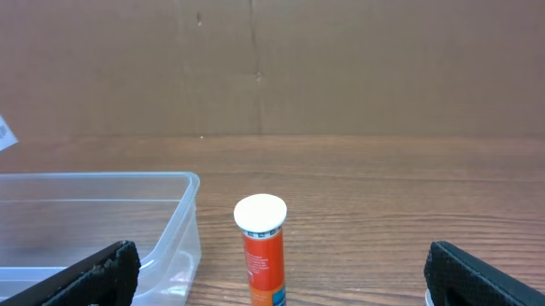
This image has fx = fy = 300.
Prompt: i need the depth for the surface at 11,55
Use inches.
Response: The depth is 24.6in.

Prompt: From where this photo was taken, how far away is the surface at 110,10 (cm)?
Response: 56.1cm from the camera.

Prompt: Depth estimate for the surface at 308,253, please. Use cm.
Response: I'd say 34.3cm.

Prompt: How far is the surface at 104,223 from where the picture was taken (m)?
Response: The surface at 104,223 sits about 0.397m away.

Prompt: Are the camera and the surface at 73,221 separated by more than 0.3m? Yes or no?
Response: Yes.

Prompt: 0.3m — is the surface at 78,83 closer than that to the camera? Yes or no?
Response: No.

